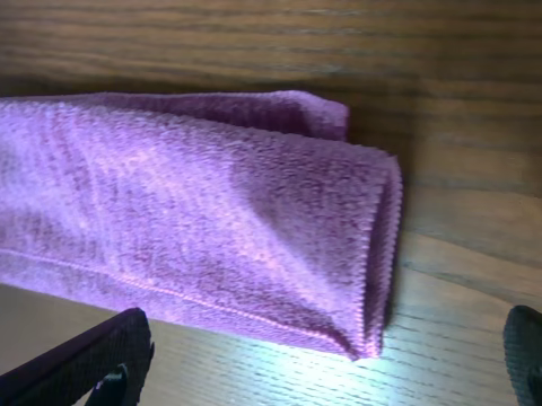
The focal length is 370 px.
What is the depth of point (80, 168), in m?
0.164
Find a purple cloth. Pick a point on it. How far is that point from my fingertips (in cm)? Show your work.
Where the fingertips would meet: pixel (321, 335), depth ≈ 9.5 cm
Purple cloth: pixel (193, 206), depth ≈ 14.8 cm
Ahead = object depth − fingertip depth = 14.8 − 9.5 = 5.3 cm
Right of the fingertips ≈ -5.2 cm
Down from the fingertips ≈ -3.2 cm
Straight-line distance = √(ahead² + right² + down²) = √(5.3² + (-5.2)² + (-3.2)²) = 8.1 cm
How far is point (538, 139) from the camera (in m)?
0.124
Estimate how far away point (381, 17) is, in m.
0.132
